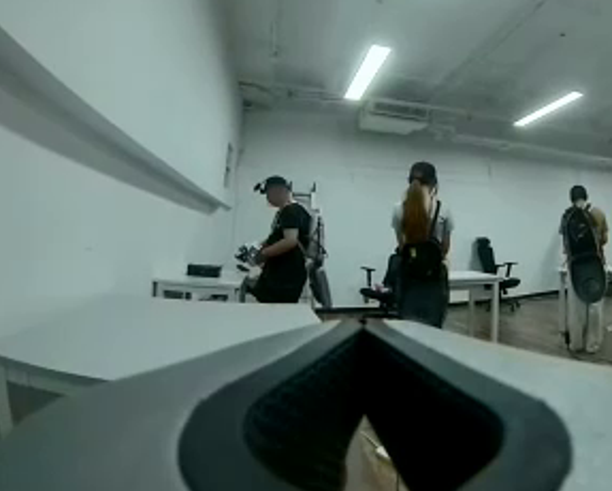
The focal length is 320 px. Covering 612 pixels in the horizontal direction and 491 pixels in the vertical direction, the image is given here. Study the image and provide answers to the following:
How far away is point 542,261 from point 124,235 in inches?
243.20

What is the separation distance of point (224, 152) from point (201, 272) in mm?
1599

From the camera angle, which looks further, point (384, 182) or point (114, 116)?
point (384, 182)

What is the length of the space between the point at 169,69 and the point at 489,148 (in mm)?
5202

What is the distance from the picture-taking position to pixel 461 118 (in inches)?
166.08

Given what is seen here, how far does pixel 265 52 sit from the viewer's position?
3069mm

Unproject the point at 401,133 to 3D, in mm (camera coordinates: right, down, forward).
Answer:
(1496, -1727, 4651)

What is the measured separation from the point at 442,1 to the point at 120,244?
316.0cm

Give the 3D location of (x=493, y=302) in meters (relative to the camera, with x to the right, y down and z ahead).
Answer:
(1.726, 0.607, 2.777)

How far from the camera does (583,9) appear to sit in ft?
6.184

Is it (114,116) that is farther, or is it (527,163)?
(527,163)

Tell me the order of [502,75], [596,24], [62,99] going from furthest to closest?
[502,75] → [596,24] → [62,99]

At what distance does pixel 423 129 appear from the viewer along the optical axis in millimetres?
4269

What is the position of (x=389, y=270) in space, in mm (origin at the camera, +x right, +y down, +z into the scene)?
(1095, 351, 4270)

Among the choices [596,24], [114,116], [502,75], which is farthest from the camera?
[502,75]

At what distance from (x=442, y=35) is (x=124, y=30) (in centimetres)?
310.9

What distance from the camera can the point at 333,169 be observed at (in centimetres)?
455.6

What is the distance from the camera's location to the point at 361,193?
4.605m

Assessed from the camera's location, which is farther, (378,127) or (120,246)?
(378,127)

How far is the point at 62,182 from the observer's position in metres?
1.059

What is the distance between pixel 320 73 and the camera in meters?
3.722

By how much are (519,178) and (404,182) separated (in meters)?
2.323

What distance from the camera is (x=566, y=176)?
198.32 inches
